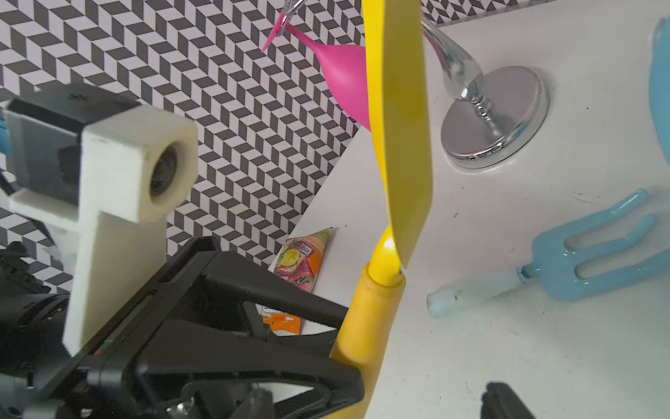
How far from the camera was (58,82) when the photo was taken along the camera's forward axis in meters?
0.578

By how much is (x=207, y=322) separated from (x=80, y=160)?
0.089 m

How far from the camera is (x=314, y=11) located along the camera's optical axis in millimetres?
720

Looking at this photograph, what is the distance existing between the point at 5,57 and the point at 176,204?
61.4 centimetres

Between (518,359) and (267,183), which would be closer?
(518,359)

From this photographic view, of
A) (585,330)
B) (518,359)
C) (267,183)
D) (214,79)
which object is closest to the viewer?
(585,330)

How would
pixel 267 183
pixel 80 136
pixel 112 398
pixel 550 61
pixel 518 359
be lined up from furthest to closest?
pixel 267 183 → pixel 550 61 → pixel 518 359 → pixel 112 398 → pixel 80 136

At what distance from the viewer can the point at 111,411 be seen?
15.0 cm

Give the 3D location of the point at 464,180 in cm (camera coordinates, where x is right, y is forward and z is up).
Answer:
(16.1, 43.9, 3.4)

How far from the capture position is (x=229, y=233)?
0.763 meters

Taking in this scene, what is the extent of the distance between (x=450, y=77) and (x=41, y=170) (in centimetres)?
41.1

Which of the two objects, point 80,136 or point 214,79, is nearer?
point 80,136

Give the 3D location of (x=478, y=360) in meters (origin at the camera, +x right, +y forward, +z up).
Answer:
(0.131, 0.330, -0.126)

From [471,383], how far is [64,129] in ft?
1.103

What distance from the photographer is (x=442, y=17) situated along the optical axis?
72.0 centimetres

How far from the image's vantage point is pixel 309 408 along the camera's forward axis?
155 millimetres

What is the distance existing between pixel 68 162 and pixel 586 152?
403mm

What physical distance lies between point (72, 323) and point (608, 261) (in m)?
0.353

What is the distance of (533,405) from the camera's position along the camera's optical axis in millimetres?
282

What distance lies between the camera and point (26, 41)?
546mm

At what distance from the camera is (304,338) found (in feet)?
0.577

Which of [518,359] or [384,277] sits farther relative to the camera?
[518,359]

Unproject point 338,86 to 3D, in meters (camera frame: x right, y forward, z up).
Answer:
(0.006, 0.418, 0.135)
